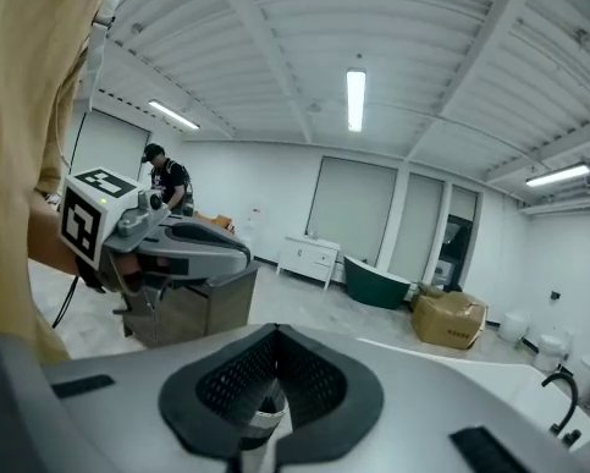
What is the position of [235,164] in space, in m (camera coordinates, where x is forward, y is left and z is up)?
(4.307, 1.473, 1.813)

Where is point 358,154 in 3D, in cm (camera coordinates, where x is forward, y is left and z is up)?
(358.3, -132.5, 167.8)

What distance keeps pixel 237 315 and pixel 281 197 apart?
329.2 centimetres

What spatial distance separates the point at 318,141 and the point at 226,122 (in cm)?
209.5

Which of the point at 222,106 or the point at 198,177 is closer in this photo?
the point at 222,106

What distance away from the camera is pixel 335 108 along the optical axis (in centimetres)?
249.9

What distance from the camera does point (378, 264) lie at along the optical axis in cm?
353.8

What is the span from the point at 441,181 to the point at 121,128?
7258 mm

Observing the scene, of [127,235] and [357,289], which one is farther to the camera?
[357,289]

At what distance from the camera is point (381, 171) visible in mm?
3533

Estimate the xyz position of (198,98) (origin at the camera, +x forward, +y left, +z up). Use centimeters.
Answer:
(266.3, 171.1, 255.2)

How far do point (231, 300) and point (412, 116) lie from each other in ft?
10.147

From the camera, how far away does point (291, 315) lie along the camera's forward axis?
2.102 m

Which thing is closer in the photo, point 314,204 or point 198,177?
point 314,204

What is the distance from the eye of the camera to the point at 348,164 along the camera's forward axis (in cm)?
369.6

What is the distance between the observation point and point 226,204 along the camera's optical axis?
4.377 m

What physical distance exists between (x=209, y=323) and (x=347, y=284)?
288.3 cm

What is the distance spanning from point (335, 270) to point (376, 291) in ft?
3.337

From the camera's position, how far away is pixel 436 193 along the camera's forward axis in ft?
10.693

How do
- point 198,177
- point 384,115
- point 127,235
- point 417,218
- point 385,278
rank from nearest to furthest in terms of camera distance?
point 127,235, point 384,115, point 385,278, point 417,218, point 198,177

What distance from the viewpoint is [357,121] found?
2.201 meters

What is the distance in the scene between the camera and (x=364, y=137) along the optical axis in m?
3.140

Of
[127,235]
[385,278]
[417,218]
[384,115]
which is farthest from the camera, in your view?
[417,218]
